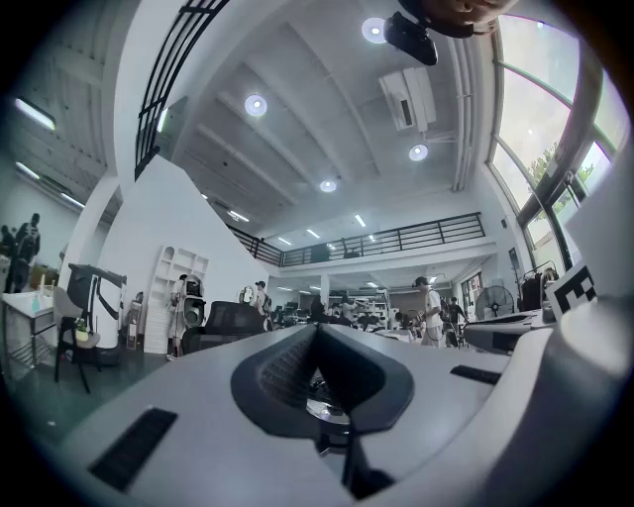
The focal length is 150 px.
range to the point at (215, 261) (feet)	10
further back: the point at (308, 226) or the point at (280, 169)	point at (308, 226)
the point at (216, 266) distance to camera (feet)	10
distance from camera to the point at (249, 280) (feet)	12
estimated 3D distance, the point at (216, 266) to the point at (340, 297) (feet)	12
